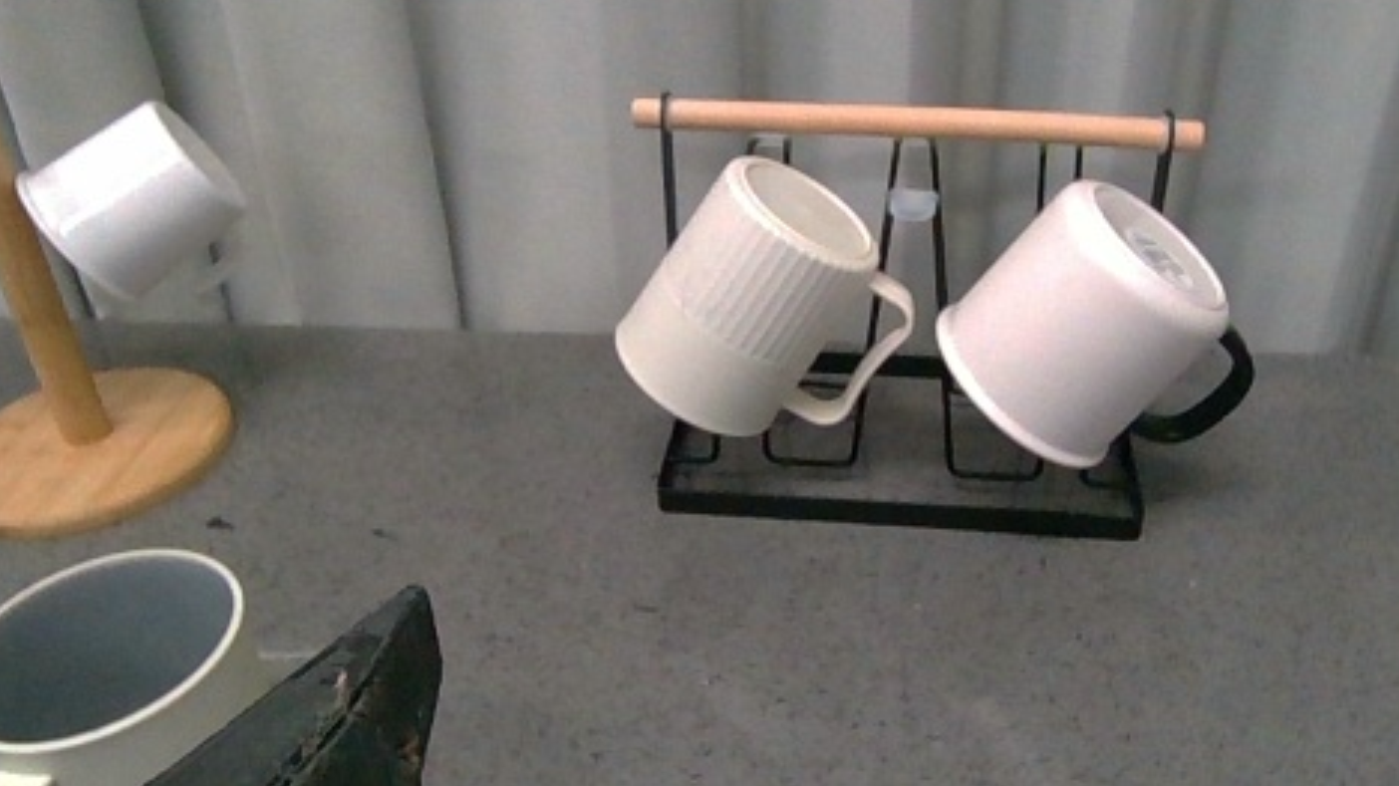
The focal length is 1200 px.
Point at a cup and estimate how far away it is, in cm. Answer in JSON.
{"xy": [775, 255], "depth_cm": 47.6}
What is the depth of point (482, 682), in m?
0.468
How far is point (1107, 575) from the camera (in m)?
0.523
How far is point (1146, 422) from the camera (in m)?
0.523
